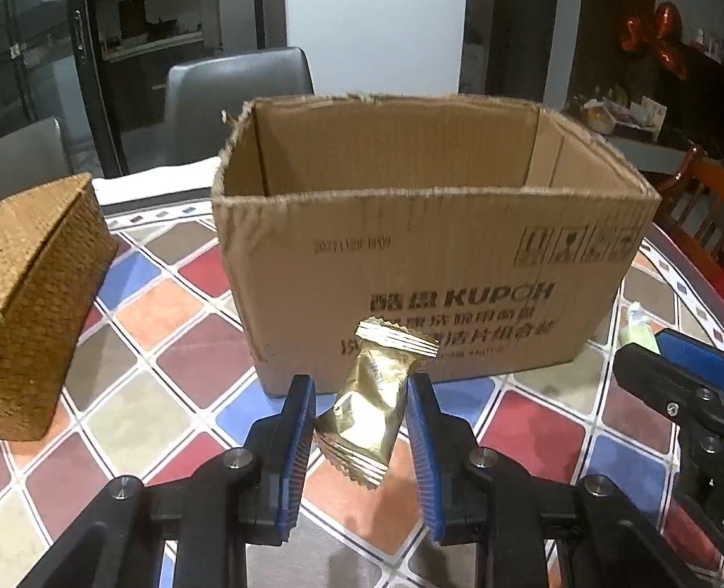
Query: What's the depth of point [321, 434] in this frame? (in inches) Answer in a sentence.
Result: The depth of point [321, 434] is 4.4 inches.
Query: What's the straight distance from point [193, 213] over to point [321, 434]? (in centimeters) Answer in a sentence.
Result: The segment joining point [193, 213] and point [321, 434] has a length of 39.1 centimeters.
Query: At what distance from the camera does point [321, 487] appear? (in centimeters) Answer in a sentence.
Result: The camera is separated from point [321, 487] by 20.6 centimeters.
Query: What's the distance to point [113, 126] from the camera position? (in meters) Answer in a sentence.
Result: Point [113, 126] appears at a camera distance of 1.201 meters.
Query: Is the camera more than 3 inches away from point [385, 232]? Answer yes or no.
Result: yes
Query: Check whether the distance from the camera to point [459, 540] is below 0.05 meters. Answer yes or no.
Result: no
